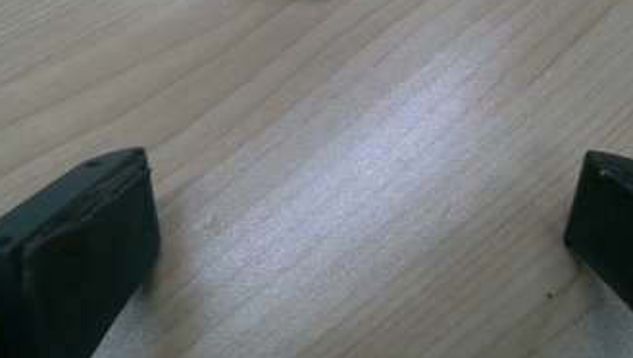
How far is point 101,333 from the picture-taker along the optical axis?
70mm

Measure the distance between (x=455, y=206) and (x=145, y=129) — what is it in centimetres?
8.1

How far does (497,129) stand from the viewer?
10.7 centimetres

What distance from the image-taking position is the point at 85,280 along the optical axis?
0.07 m

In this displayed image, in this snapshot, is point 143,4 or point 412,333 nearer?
point 412,333

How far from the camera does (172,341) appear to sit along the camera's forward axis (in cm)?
9.1

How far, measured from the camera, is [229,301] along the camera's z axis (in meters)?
0.09

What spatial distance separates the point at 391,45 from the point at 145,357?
3.90 inches

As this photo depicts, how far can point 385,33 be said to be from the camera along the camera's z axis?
0.390 ft

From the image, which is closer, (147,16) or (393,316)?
(393,316)

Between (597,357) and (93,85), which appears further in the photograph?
(93,85)

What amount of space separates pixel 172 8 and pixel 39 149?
5.3cm

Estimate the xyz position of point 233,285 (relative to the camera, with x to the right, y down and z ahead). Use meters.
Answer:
(-0.018, 0.024, 0.095)

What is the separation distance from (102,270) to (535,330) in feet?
0.29

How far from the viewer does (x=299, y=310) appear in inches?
3.64

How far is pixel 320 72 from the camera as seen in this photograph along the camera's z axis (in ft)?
0.38

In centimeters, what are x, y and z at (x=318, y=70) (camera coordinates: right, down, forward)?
(0.1, -3.0, 11.5)

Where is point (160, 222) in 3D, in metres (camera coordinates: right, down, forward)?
(-0.037, 0.010, 0.100)

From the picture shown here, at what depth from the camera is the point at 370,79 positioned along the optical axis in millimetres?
113

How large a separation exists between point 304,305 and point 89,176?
50mm

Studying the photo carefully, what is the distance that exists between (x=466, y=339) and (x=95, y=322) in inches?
2.83
